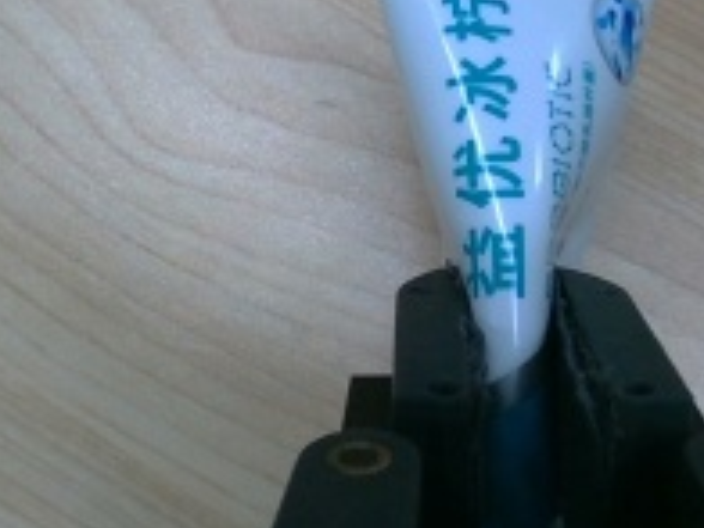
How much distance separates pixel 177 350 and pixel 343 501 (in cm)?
8.0

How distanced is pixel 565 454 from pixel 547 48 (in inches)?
1.80

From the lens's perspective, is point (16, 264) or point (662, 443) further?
point (16, 264)

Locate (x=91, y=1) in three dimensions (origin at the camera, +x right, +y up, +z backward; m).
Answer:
(-0.048, 0.049, -0.154)

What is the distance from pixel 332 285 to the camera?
5.50 inches

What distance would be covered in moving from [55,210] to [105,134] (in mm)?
16

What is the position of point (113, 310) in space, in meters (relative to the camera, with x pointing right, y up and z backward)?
(-0.042, -0.008, -0.143)

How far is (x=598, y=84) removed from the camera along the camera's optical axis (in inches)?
3.37

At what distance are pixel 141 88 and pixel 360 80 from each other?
0.133 ft

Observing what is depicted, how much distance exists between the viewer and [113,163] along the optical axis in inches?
5.82

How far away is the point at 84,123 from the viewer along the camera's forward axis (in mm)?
150

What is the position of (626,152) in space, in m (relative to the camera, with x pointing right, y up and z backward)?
(0.050, 0.020, -0.138)

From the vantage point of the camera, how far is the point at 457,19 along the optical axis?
0.084m

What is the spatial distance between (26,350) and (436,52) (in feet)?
0.315

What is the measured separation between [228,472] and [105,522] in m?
0.022

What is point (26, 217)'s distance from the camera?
0.148 m

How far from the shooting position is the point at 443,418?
76 mm

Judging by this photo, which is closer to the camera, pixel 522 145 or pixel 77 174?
pixel 522 145

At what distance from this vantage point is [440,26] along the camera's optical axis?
0.278ft

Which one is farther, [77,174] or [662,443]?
[77,174]

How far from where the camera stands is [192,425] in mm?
138
